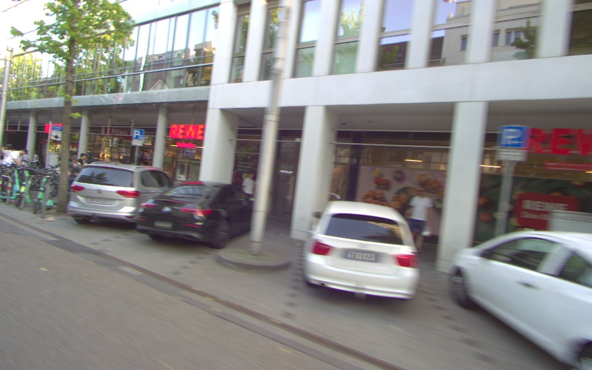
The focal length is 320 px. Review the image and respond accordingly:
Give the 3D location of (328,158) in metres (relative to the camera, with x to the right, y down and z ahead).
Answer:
(0.96, -0.76, 9.66)

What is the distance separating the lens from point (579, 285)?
10.2ft

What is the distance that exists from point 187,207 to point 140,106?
9523 millimetres

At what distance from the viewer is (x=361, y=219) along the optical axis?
16.1ft

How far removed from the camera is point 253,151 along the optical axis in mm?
14950

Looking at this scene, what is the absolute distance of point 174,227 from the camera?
6.40m

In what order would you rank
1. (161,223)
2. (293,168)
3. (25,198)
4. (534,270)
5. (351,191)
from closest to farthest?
(534,270), (161,223), (25,198), (351,191), (293,168)

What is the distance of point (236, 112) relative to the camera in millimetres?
11336

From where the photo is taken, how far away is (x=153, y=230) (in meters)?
6.43

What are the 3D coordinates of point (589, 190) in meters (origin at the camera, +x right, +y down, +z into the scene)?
(8.17, 0.14, 8.93)

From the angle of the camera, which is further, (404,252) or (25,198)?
(25,198)

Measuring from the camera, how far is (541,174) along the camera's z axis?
31.1 feet

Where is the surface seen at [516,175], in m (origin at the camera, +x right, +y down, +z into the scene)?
(6.67, -0.27, 9.72)

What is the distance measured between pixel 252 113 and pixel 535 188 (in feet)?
29.9

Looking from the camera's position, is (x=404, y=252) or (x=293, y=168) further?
(x=293, y=168)

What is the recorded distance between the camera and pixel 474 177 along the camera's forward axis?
7.11 meters

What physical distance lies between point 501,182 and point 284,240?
6986 millimetres

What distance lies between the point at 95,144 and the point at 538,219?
24.6m

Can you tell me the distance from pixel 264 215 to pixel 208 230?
48.8 inches

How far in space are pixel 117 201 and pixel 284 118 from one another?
605 cm

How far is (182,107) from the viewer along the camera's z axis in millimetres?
13031

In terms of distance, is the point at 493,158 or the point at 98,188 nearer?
the point at 98,188

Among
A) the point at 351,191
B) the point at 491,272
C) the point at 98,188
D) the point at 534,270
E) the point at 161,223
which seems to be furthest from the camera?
the point at 351,191
